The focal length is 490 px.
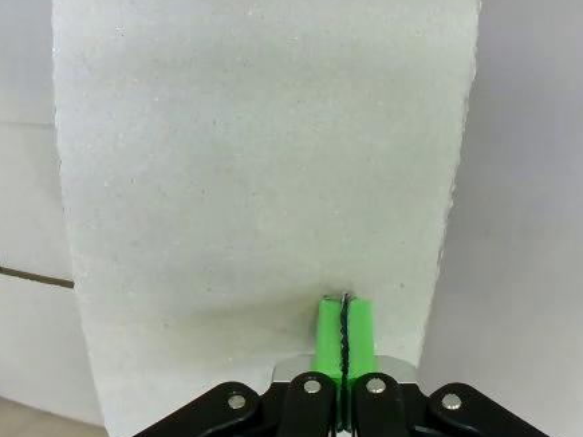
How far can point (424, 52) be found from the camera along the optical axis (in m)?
0.120

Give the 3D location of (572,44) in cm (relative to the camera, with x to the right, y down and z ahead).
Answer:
(13.1, -8.0, 18.9)

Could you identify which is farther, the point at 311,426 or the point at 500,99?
the point at 500,99

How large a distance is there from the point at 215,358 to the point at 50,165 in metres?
0.151

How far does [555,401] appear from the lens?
269 mm

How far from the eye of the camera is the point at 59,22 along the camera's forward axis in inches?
4.53

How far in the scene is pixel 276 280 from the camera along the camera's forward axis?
145 mm

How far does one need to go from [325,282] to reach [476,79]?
12.3cm

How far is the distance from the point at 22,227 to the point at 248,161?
0.634 ft

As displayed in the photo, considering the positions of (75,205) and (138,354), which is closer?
(75,205)

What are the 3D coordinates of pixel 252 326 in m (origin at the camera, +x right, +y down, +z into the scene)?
(-0.013, 0.034, 0.152)

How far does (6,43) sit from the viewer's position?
21.4 centimetres

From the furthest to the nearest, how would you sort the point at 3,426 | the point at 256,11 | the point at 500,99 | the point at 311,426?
1. the point at 3,426
2. the point at 500,99
3. the point at 256,11
4. the point at 311,426

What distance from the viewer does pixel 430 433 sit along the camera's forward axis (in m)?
0.092

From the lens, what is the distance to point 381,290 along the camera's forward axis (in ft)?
0.481

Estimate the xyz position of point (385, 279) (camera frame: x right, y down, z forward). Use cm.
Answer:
(2.8, 1.9, 14.5)

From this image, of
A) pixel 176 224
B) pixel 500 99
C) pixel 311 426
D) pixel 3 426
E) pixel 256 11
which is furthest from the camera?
pixel 3 426

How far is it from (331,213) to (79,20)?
0.291 ft

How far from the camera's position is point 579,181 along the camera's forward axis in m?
0.214

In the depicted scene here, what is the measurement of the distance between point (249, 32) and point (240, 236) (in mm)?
57

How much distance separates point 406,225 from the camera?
0.138 meters

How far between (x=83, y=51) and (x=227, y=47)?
40 mm

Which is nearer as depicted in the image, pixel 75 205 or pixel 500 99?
pixel 75 205
